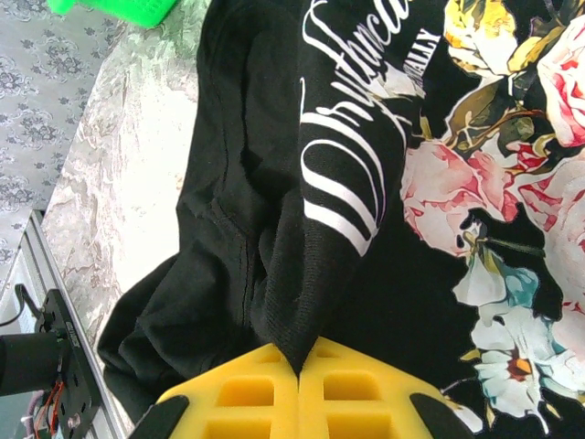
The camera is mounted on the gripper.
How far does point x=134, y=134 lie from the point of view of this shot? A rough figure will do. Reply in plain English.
Point x=134, y=134 has a depth from the camera of 41 centimeters.

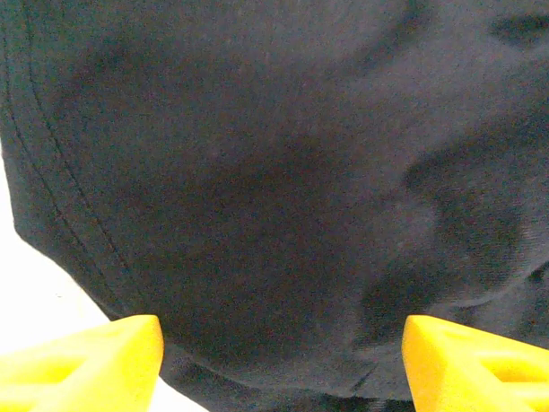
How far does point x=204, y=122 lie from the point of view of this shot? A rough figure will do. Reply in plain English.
Point x=204, y=122 has a depth from the camera of 10 centimeters.

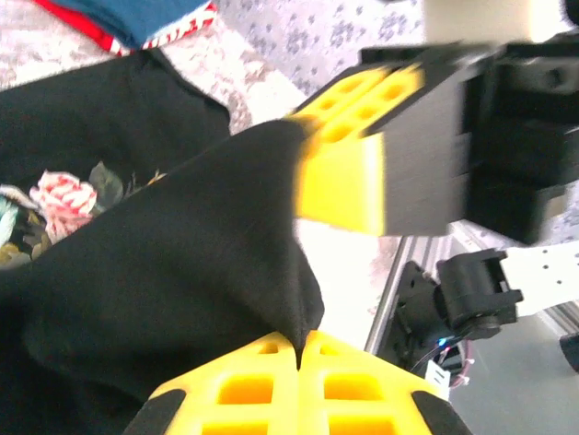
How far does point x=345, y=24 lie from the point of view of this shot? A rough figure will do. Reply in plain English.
Point x=345, y=24 has a depth from the camera of 61 centimeters.

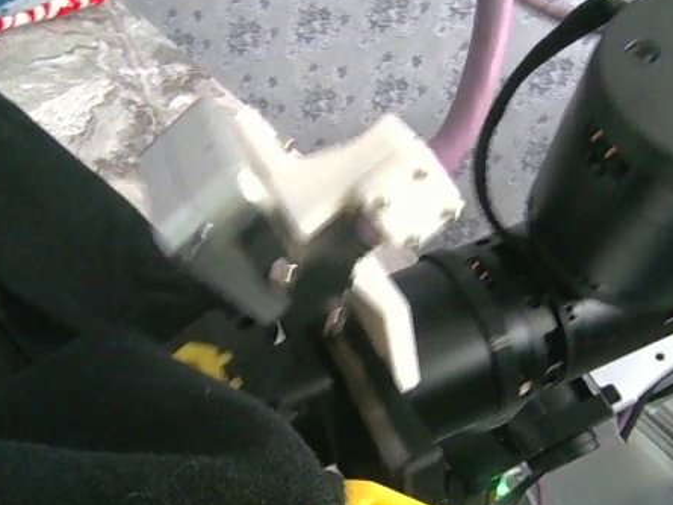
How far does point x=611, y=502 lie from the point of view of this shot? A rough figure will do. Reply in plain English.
Point x=611, y=502 has a depth from the camera of 61 centimeters.

